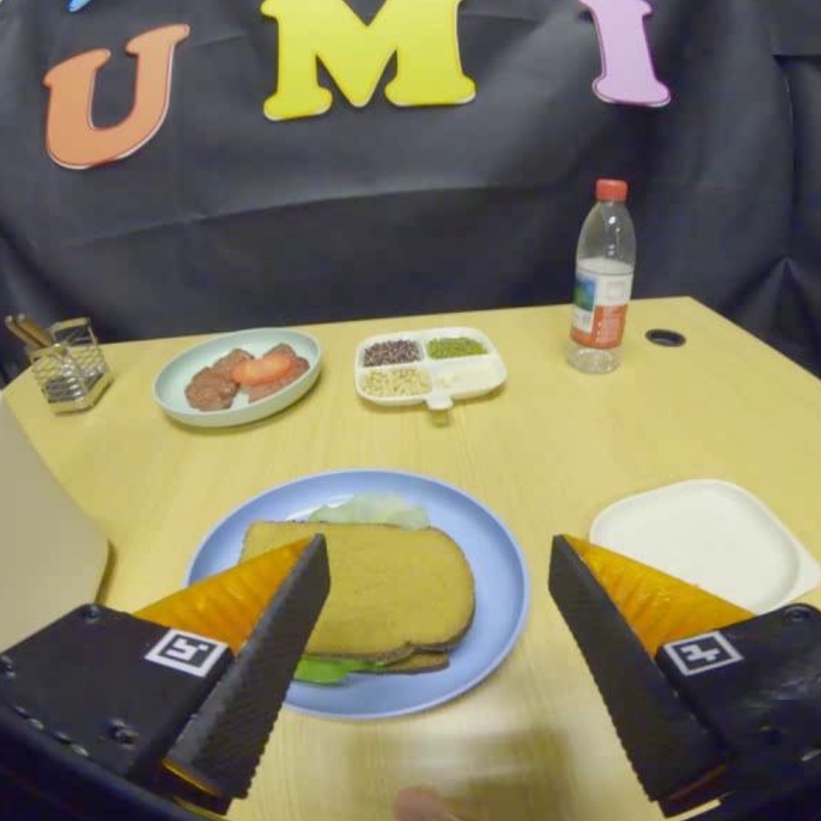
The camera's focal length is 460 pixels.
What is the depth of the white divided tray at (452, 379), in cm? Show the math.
Actual span ≈ 16.4 cm
Edge pixels: (355, 377), (504, 362)
Span in the image = √((504 − 355)² + (377 − 362)²) = 150 px
Depth = focal length × actual span / span in the image = 460 × 16.4 / 150 = 50.3 cm
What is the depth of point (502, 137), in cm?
69.7
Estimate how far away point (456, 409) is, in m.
0.44
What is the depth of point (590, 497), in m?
0.31
